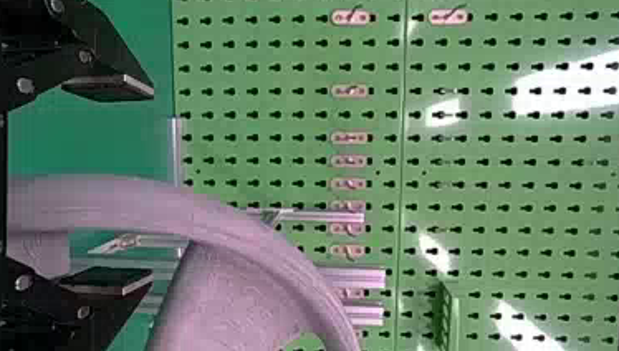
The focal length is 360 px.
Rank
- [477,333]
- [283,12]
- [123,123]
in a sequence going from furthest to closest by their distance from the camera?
[477,333]
[283,12]
[123,123]

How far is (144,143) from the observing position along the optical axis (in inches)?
25.98

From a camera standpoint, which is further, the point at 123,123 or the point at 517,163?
the point at 517,163

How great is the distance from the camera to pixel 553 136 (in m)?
0.76

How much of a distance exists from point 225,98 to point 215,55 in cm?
9.3

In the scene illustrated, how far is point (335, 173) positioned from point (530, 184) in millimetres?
431

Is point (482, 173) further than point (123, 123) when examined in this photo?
Yes

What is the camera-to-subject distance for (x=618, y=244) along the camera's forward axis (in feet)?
2.55

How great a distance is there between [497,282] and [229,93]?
2.410 feet

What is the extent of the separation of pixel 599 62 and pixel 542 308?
1.779 feet

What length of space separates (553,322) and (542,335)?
0.132 feet

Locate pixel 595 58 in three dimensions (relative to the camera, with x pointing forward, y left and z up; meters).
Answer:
(0.743, -0.589, 0.241)

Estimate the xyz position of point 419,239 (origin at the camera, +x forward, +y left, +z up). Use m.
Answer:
(0.793, -0.244, -0.142)

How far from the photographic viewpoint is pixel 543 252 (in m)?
0.79

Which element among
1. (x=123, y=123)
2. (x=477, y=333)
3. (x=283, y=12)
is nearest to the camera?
(x=123, y=123)

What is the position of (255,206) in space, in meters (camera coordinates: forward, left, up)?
(0.810, 0.122, -0.070)

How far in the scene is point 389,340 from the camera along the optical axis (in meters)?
0.82

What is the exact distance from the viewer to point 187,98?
78.1cm

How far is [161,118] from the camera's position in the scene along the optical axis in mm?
723

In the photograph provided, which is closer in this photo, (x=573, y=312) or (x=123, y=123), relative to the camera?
(x=123, y=123)

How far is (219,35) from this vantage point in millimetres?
766

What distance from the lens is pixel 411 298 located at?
0.81 meters

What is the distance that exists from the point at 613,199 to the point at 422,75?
491 mm
